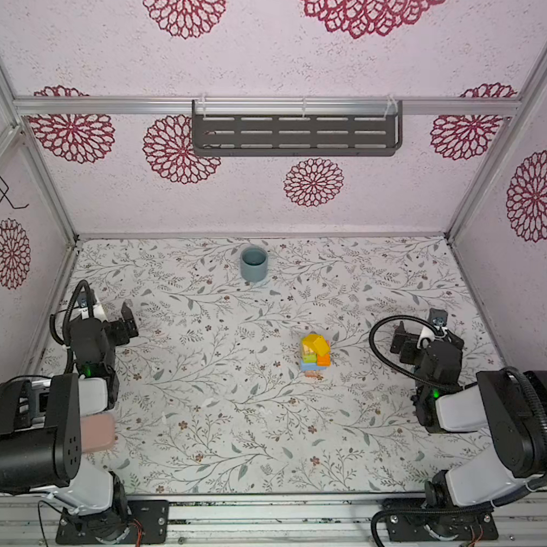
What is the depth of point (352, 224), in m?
1.276
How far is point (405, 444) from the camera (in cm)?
85.0
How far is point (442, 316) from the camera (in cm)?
80.5
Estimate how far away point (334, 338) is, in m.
1.017
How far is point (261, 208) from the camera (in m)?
1.220
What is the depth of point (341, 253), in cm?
119.9
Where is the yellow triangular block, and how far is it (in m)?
(316, 344), 0.883 m
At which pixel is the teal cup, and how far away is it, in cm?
(253, 261), 111.6 cm
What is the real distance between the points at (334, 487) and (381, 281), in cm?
56.2
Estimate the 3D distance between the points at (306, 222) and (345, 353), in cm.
45.0
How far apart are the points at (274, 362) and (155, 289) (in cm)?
38.8
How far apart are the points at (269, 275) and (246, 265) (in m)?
0.100
